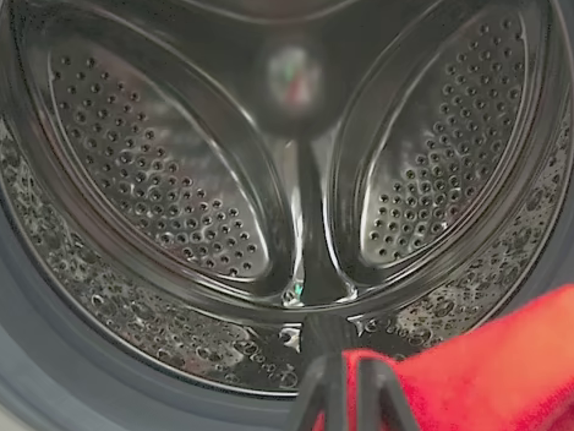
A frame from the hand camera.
Q: Which sits further from the lens, the surface at column 469, row 72 or the surface at column 75, row 339?
A: the surface at column 469, row 72
Q: Can you see whether the surface at column 5, row 323 or the surface at column 228, row 50 is farther from the camera?
A: the surface at column 228, row 50
Q: Can you tell how far the surface at column 6, row 263 is from the camera?
A: 287 millimeters
Q: Looking at this photo, what's the depth of the surface at column 415, row 258?
A: 597 millimeters
Q: Please report the distance between the lens and the surface at column 360, row 76.
A: 563 millimeters
